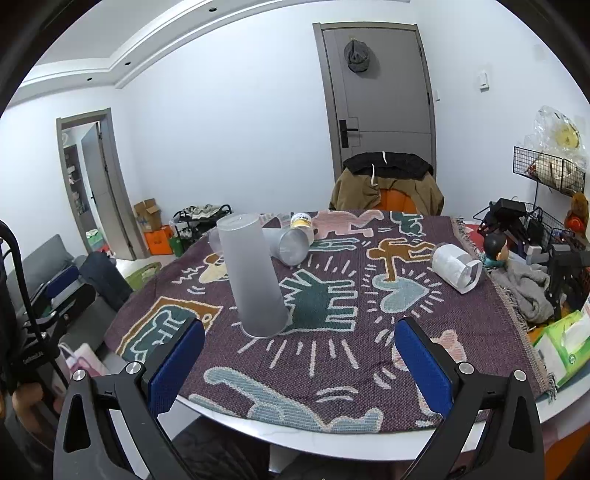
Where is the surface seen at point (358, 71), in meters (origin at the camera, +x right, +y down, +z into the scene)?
(0.464, -1.417, 1.308)

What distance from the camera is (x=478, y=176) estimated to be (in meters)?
0.909

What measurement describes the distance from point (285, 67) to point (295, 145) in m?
0.724

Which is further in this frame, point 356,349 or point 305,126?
point 305,126

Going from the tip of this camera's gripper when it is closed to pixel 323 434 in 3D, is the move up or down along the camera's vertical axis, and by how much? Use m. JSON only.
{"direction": "down", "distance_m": 0.169}

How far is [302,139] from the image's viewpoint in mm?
1716

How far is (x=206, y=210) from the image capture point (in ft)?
6.608

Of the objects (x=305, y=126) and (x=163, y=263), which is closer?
(x=305, y=126)

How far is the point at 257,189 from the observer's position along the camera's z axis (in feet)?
6.621

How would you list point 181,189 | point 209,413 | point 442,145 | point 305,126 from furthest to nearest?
1. point 181,189
2. point 305,126
3. point 442,145
4. point 209,413

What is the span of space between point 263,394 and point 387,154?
1.253 m

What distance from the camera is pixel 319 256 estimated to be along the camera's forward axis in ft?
1.778

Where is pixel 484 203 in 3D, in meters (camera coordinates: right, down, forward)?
(0.994, -0.270, 0.893)

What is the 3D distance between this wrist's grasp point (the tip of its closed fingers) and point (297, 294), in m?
0.299

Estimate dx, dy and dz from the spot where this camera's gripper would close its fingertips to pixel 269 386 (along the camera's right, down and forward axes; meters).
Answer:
(-0.040, 0.137, 0.132)

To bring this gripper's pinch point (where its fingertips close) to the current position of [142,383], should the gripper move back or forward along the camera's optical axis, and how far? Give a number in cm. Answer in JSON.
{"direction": "back", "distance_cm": 7.3}

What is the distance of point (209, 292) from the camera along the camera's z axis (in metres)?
0.461

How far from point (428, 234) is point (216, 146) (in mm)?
1973

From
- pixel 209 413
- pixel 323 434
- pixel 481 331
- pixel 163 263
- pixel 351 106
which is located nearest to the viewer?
pixel 323 434

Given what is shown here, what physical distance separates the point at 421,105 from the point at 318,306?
1.862 metres

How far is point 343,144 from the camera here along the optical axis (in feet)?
5.471

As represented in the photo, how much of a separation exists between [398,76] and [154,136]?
8.036ft

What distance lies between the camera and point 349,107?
1501mm

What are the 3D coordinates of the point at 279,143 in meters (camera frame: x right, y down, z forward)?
(-0.161, -0.932, 1.770)

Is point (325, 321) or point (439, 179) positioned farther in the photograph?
point (439, 179)

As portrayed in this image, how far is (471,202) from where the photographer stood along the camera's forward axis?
1.050m

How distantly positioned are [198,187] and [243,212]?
56.8 cm
